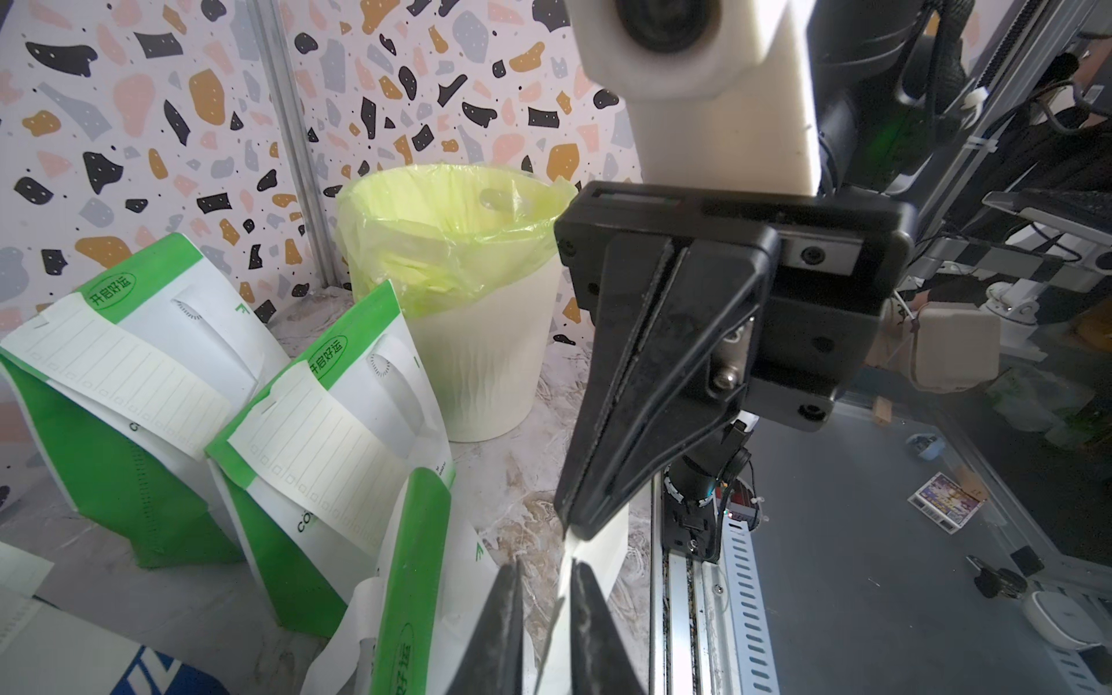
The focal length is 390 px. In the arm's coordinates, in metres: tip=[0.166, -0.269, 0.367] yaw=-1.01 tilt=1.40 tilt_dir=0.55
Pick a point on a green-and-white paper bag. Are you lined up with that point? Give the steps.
Green-and-white paper bag: at (318, 452)
Where the gripper would land, going straight down: below the picture
Error right in the picture ≈ -0.147 m
Error up in the picture ≈ 0.134 m
Picture right, in the arm's axes = (cos(yaw), sin(yaw)) = (cos(-1.01), sin(-1.01)) = (0.532, -0.847)
Picture up, in the arm's axes = (-sin(yaw), cos(yaw)) = (0.847, 0.532)
Move = error right * picture right + error up * picture up = -0.147 * (0.532, -0.847) + 0.134 * (0.847, 0.532) = (0.035, 0.196) m
Target = tip + move = (0.166, -0.269) + (0.035, 0.196) = (0.201, -0.073) m
Length of the move = sqrt(0.035^2 + 0.196^2) = 0.199 m
Lined up (within 0.02 m)? 0.199 >= 0.02, so no
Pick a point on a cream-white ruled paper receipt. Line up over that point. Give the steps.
Cream-white ruled paper receipt: at (94, 341)
Where the gripper would land, going straight down: below the picture
Error right in the picture ≈ -0.347 m
Error up in the picture ≈ 0.206 m
Picture right, in the arm's axes = (cos(yaw), sin(yaw)) = (cos(-1.01), sin(-1.01)) = (0.532, -0.847)
Picture up, in the arm's axes = (-sin(yaw), cos(yaw)) = (0.847, 0.532)
Move = error right * picture right + error up * picture up = -0.347 * (0.532, -0.847) + 0.206 * (0.847, 0.532) = (-0.010, 0.404) m
Target = tip + move = (0.166, -0.269) + (-0.010, 0.404) = (0.156, 0.135) m
Length of the move = sqrt((-0.010)^2 + 0.404^2) = 0.404 m
Lined up before the move (within 0.02 m)? 0.404 >= 0.02, so no
